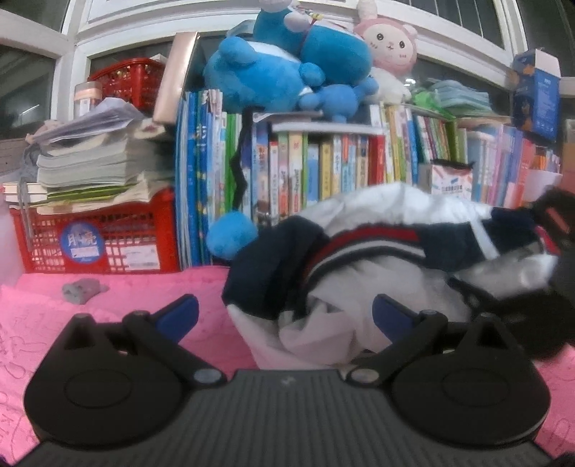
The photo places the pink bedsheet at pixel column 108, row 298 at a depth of 31.5 centimetres.
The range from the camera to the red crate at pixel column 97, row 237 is 36.7 centimetres.
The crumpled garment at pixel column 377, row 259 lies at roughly 18.5 centimetres from the camera.
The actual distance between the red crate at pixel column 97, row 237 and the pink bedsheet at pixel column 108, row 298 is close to 11.7 centimetres.
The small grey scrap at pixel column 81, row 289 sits 30.8 centimetres from the camera.
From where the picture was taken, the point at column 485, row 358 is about 5.4 centimetres away.
